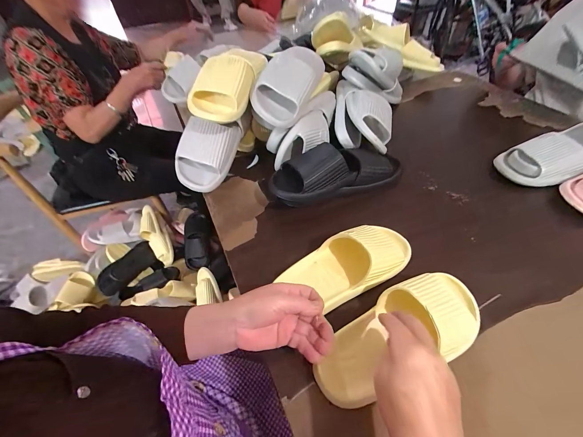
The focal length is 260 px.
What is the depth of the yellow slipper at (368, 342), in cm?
33.6
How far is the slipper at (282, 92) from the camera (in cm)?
58.7
